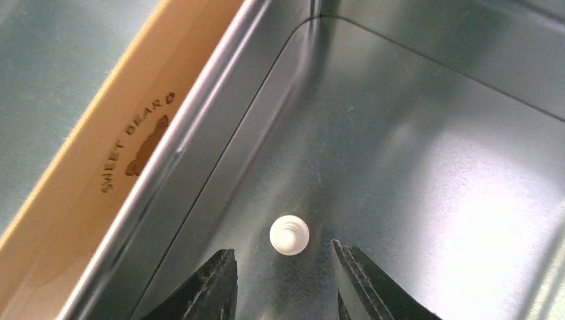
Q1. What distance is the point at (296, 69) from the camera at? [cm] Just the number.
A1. 13.1

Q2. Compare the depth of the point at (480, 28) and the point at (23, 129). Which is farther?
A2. point at (23, 129)

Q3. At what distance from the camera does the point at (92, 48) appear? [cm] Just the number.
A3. 13.8

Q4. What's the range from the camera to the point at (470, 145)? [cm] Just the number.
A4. 12.3

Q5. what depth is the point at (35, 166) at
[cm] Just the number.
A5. 13.1

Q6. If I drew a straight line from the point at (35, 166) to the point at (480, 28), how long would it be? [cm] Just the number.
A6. 19.2

